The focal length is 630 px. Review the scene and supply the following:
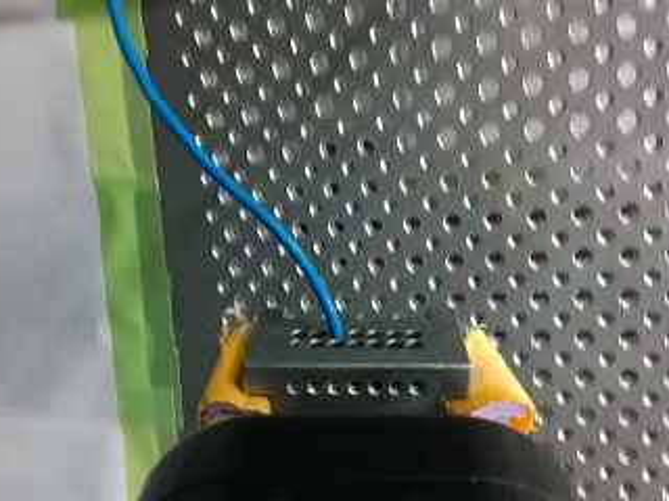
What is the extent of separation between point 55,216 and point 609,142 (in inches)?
12.07

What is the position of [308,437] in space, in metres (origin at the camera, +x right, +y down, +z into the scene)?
(-0.004, 0.026, 0.087)

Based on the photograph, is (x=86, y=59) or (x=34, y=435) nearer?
(x=86, y=59)

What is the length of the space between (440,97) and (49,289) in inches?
10.35

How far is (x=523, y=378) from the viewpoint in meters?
0.318

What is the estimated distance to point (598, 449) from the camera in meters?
0.315

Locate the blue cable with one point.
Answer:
(214,174)

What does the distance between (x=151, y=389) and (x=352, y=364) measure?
0.981 feet

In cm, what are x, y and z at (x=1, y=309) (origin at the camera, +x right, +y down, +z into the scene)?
(-21.4, 3.8, 41.0)

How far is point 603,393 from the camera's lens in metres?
0.310

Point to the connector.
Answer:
(354, 349)

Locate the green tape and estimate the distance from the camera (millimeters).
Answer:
[124,209], 362 millimeters

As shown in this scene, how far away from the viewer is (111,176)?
359 mm

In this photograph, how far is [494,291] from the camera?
313 mm

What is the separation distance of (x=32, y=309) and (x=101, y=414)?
79 millimetres

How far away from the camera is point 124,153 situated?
354 mm

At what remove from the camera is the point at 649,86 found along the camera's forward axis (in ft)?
0.903

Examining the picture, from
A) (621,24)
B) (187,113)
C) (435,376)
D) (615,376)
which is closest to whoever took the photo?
(435,376)

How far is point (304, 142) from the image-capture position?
323 millimetres

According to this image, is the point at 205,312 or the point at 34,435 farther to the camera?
the point at 34,435
